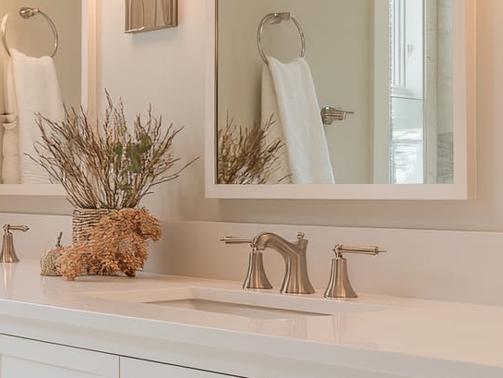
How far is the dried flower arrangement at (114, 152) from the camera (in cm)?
220.9
